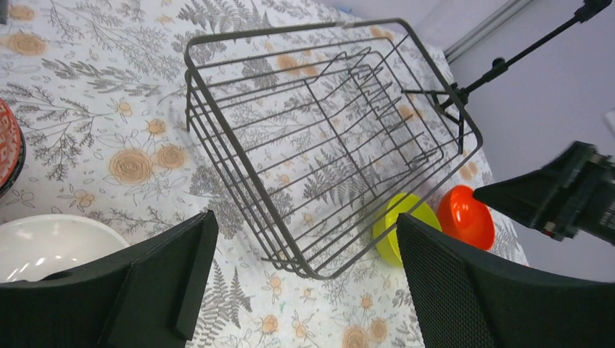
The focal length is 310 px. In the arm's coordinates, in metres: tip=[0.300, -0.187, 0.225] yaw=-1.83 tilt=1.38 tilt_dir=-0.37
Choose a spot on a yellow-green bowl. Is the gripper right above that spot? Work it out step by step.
Yellow-green bowl: pixel (387, 246)
Spot straight below the gripper: (197, 279)
Gap right in the picture ≈ 0.234 m
Gap up in the picture ≈ 0.058 m
Picture right, in the arm's axes = (cos(yaw), sin(yaw)) = (cos(-1.83), sin(-1.83)) = (-0.256, -0.967)
Picture up, in the arm's axes = (-sin(yaw), cos(yaw)) = (0.967, -0.256)
Move = gap right * picture right + gap up * picture up = 0.234 * (-0.256, -0.967) + 0.058 * (0.967, -0.256) = (-0.004, -0.241) m
Target = tip + move = (0.300, -0.187) + (-0.004, -0.241) = (0.296, -0.428) m
Distance to move = sqrt((-0.004)^2 + (-0.241)^2) = 0.241 m
Lined up (within 0.02 m)? 0.241 >= 0.02, so no
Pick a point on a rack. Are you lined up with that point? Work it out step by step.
Rack: pixel (323, 141)
Spot straight below the gripper: (197, 279)
Gap right in the picture ≈ 0.145 m
Gap up in the picture ≈ 0.205 m
Picture right, in the arm's axes = (cos(yaw), sin(yaw)) = (cos(-1.83), sin(-1.83)) = (-0.256, -0.967)
Picture up, in the arm's axes = (-sin(yaw), cos(yaw)) = (0.967, -0.256)
Move = gap right * picture right + gap up * picture up = 0.145 * (-0.256, -0.967) + 0.205 * (0.967, -0.256) = (0.161, -0.193) m
Target = tip + move = (0.300, -0.187) + (0.161, -0.193) = (0.461, -0.380) m
Distance to move = sqrt(0.161^2 + (-0.193)^2) = 0.251 m
Lined up (within 0.02 m)? 0.251 >= 0.02, so no
